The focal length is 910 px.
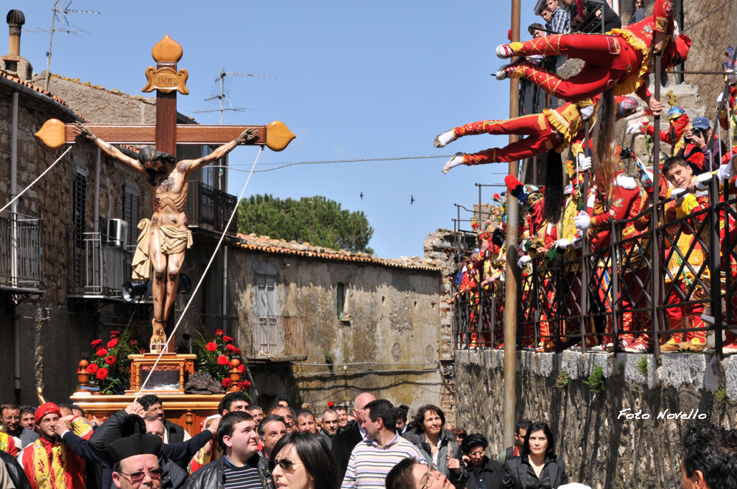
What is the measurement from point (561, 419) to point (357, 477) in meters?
4.86

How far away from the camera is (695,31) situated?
45.8 ft

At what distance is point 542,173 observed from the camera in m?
18.8

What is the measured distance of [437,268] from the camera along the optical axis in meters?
30.6

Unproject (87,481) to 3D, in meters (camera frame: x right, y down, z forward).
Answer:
(-1.99, 1.68, 6.49)

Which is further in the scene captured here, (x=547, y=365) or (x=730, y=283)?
(x=547, y=365)

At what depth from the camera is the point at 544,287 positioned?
10617 millimetres

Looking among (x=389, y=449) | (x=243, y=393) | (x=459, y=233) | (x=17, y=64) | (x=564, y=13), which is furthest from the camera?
(x=459, y=233)

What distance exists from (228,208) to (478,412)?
1106 centimetres

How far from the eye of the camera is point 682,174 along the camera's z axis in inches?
249

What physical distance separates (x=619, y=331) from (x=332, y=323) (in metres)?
20.8

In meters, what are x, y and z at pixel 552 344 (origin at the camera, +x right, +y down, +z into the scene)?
(2.22, 1.20, 11.02)

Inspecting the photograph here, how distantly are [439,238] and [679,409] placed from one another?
958 inches

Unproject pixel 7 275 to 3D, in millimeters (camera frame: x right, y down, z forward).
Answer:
(-5255, 448, 13312)

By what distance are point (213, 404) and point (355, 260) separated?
20.0m

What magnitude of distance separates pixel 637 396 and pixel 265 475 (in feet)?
11.0

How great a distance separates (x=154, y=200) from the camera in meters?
8.41

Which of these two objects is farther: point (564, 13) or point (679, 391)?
point (564, 13)

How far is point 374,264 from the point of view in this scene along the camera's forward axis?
2891 cm

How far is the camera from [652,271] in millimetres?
6754

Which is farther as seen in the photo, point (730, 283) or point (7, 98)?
point (7, 98)

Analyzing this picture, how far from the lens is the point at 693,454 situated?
10.5 ft

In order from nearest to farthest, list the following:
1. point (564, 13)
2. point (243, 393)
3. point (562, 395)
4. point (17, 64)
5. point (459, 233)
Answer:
1. point (243, 393)
2. point (562, 395)
3. point (564, 13)
4. point (17, 64)
5. point (459, 233)
